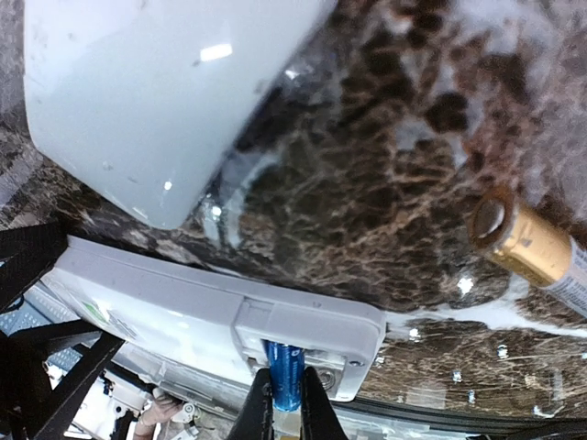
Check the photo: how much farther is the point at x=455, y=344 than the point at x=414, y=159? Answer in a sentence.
The depth offset of the point at x=455, y=344 relative to the point at x=414, y=159 is 3.7 centimeters.
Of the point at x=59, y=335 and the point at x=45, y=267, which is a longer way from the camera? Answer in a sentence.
Of the point at x=59, y=335 and the point at x=45, y=267, the one with the larger depth is the point at x=59, y=335.
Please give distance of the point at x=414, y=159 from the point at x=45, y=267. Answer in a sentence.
The actual distance between the point at x=414, y=159 and the point at x=45, y=267 is close to 11.1 centimeters.
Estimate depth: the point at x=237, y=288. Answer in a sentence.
From where the picture was taken, the point at x=237, y=288 is about 7.8 centimeters away.
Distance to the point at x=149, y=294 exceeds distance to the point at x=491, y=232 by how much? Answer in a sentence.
The point at x=149, y=294 is farther from the camera than the point at x=491, y=232 by 4.3 centimeters.
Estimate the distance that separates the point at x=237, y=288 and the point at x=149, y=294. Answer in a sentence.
The actual distance between the point at x=237, y=288 and the point at x=149, y=294 is close to 2.5 centimeters.
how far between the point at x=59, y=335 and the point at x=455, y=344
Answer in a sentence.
The distance from the point at x=59, y=335 to the point at x=455, y=344 is 17.4 centimeters.
